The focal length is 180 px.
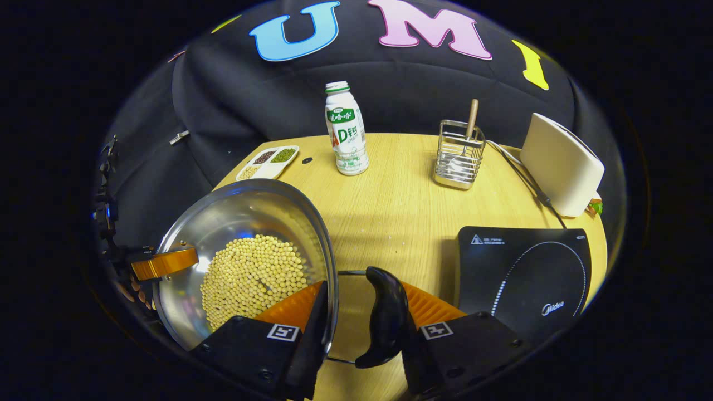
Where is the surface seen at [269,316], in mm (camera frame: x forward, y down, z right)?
(72, 70, -49)

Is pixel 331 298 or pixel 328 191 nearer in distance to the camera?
pixel 331 298

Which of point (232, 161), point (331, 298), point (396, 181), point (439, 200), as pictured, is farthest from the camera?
point (232, 161)

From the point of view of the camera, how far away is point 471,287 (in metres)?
0.123

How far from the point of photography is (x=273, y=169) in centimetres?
39.2

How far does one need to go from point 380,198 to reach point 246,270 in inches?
9.12

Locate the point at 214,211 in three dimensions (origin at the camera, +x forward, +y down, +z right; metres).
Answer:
(0.184, 0.010, -0.194)

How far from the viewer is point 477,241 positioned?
0.154 meters

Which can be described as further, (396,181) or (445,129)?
(445,129)

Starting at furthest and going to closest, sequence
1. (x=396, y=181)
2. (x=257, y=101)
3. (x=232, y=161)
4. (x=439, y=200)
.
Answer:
(x=232, y=161) → (x=257, y=101) → (x=396, y=181) → (x=439, y=200)

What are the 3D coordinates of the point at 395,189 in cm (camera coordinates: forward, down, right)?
(30.1, -3.0, 6.5)

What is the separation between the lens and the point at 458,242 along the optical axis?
0.161 metres

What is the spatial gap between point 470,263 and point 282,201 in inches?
8.01

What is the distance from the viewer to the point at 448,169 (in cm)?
26.8

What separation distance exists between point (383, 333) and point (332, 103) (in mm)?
324

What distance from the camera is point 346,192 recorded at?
314 millimetres

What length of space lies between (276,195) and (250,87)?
0.599 meters

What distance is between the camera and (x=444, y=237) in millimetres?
219

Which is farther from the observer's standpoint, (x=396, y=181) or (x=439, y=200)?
(x=396, y=181)

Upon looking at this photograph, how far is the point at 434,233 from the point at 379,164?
0.207m

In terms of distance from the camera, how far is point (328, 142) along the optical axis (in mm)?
477

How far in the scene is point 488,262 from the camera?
0.135 meters

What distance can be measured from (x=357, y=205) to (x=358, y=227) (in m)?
0.048
